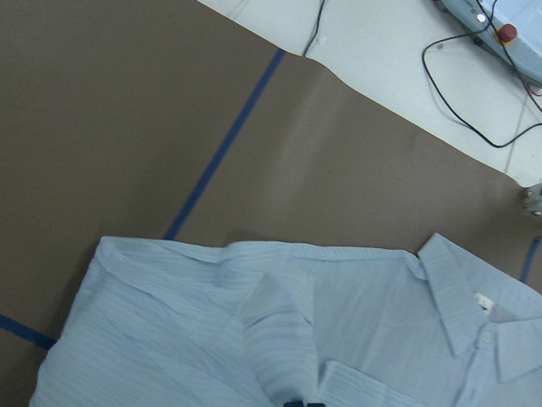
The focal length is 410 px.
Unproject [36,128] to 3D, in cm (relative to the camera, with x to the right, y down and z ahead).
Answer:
(-23.2, -7.4, 40.9)

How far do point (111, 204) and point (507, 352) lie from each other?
46.4cm

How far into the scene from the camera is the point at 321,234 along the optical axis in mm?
452

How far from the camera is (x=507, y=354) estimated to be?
465 mm

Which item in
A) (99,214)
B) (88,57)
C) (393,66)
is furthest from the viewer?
(393,66)

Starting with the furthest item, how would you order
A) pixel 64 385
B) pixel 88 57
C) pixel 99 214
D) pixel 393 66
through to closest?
pixel 393 66 > pixel 88 57 > pixel 99 214 > pixel 64 385

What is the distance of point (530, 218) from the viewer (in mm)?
524

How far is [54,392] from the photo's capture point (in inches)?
13.89

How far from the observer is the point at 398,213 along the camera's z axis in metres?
0.482

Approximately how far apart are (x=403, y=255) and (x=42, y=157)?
393 millimetres

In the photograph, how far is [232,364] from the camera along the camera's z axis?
39.4 centimetres

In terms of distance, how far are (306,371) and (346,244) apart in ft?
0.851

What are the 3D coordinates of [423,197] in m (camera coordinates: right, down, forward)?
(0.185, -0.008, 0.496)

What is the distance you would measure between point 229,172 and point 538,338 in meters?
0.407

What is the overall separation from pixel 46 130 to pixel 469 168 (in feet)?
1.604

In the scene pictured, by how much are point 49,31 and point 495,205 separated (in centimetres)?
55.7

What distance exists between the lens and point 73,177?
0.405 m

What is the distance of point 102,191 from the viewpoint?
0.408 meters

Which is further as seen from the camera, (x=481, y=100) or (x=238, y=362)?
(x=481, y=100)

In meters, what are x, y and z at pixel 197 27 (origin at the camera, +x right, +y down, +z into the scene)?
(-0.086, -0.205, 0.483)

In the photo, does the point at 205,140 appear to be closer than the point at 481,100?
Yes

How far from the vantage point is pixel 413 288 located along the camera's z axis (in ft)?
1.512
